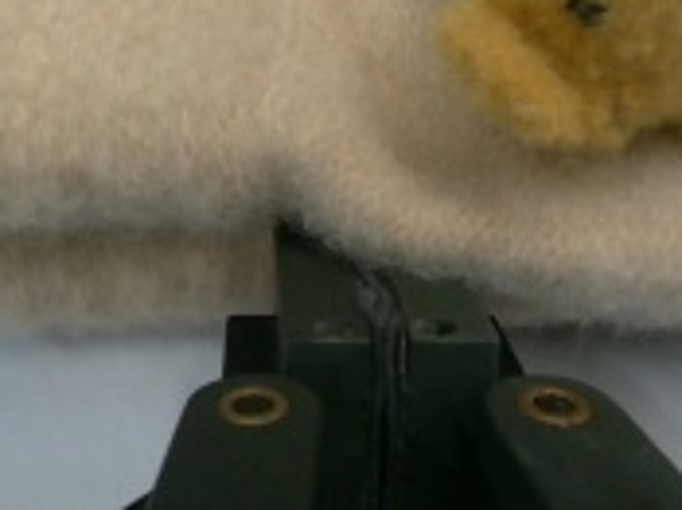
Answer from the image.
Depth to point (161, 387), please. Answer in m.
0.113 meters
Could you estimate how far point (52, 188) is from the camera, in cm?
9.9 centimeters
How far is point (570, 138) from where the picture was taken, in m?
0.098 meters
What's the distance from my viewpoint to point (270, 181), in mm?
85 millimeters
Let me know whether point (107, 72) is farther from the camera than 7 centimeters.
yes
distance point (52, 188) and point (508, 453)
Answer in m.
0.062 meters
